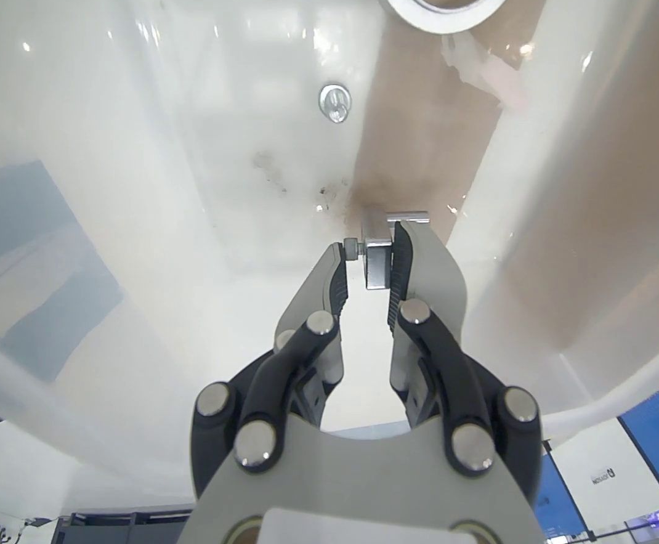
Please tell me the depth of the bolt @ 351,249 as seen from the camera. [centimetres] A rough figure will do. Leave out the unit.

13

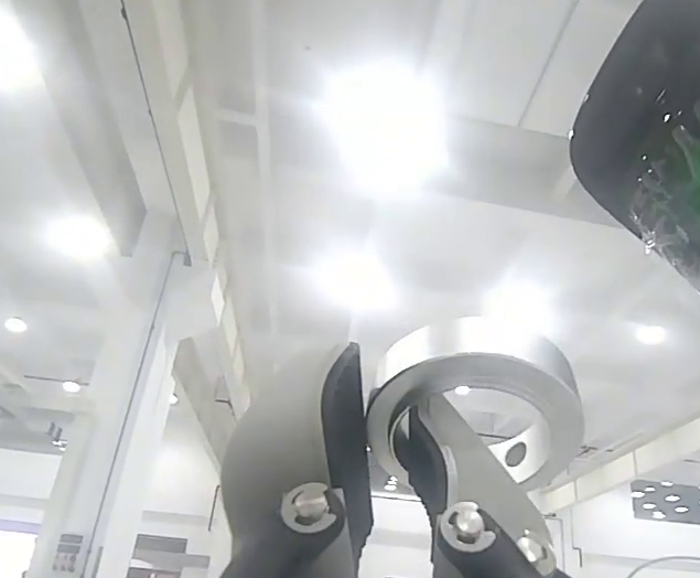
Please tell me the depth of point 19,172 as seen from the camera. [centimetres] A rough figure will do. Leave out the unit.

489

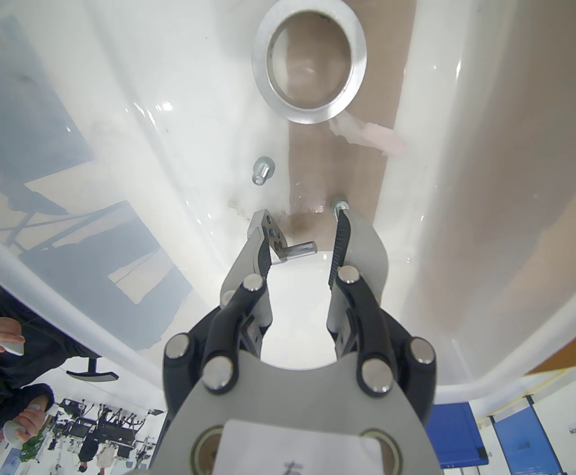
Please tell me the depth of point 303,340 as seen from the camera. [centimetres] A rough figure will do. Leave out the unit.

30

